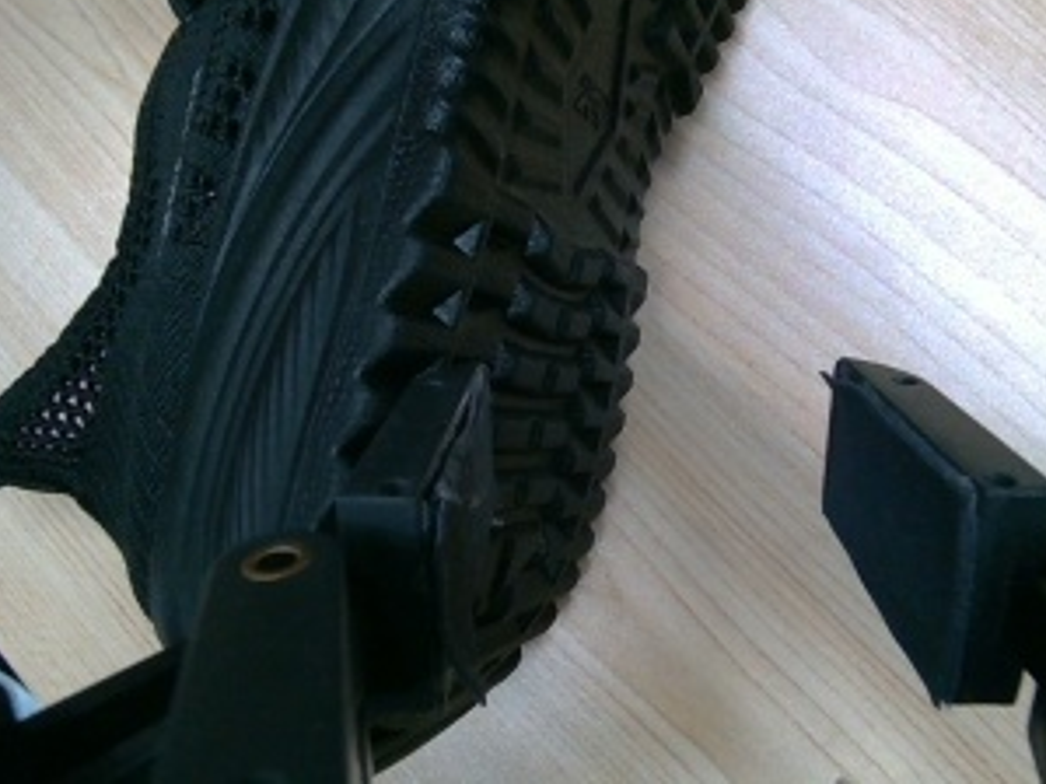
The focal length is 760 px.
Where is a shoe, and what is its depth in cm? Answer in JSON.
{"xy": [414, 96], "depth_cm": 9.6}
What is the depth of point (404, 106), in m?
0.10
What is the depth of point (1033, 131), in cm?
16.9
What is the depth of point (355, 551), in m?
0.07
